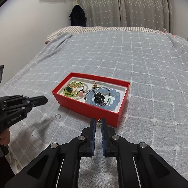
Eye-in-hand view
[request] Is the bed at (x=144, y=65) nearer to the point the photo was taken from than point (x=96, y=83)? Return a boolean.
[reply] false
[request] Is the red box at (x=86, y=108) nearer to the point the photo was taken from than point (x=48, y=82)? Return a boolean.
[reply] true
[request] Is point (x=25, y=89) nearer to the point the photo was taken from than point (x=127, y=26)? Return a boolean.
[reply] true
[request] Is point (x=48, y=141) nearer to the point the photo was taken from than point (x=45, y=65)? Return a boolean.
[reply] true
